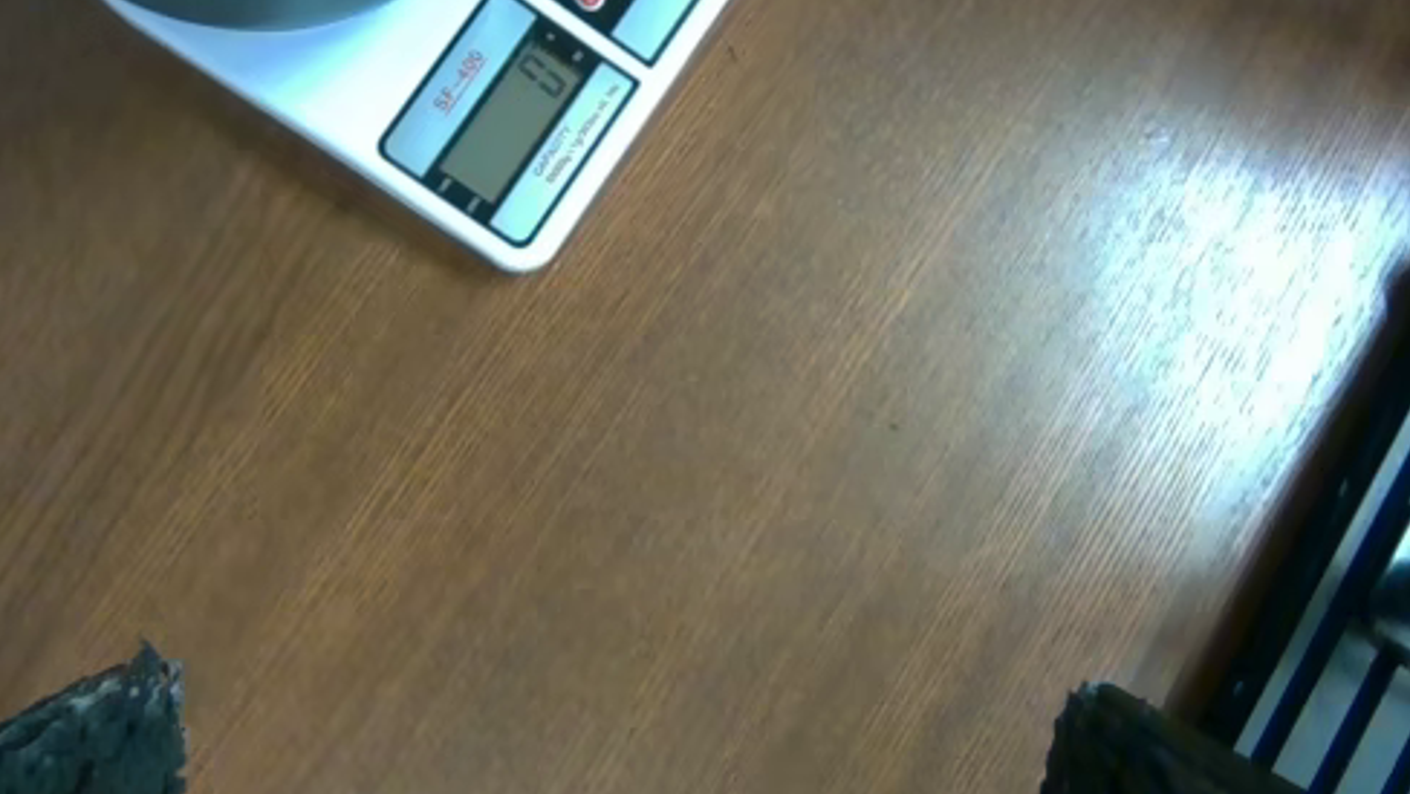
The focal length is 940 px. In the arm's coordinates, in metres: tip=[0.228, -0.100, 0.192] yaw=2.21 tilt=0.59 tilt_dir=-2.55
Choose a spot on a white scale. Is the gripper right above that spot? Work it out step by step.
White scale: pixel (478, 90)
Going straight down, the gripper lands at: (609, 588)
Offset right in the image ≈ -0.043 m
Offset up in the image ≈ 0.155 m
Image right, in the arm's axes = (cos(yaw), sin(yaw)) = (cos(2.21), sin(2.21)) = (-0.597, 0.803)
Image up, in the arm's axes = (-sin(yaw), cos(yaw)) = (-0.803, -0.597)
Move = offset right × image right + offset up × image up = -0.043 × (-0.597, 0.803) + 0.155 × (-0.803, -0.597) = (-0.099, -0.127) m
Target = tip + move = (0.228, -0.100) + (-0.099, -0.127) = (0.129, -0.227) m
Length of the move = √((-0.099)² + (-0.127)²) = 0.161 m
Lined up (within 0.02 m)? 0.161 ≥ 0.02, so no
